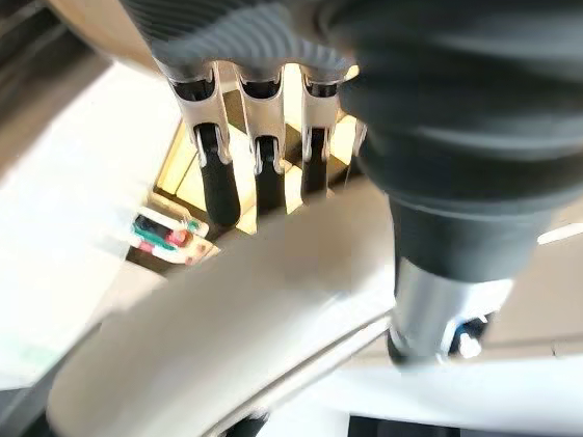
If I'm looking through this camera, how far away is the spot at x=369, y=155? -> about 69 mm
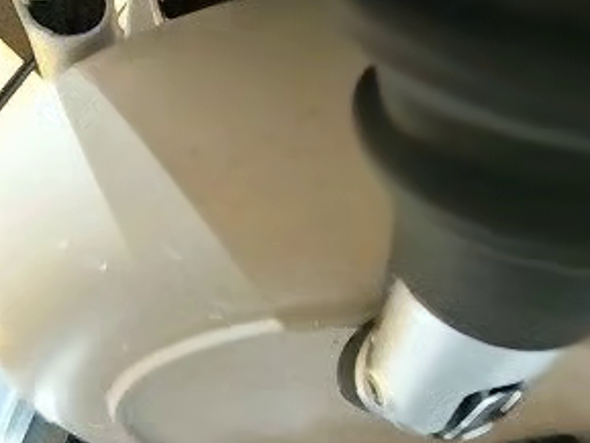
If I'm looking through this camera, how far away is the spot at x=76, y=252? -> about 111 mm
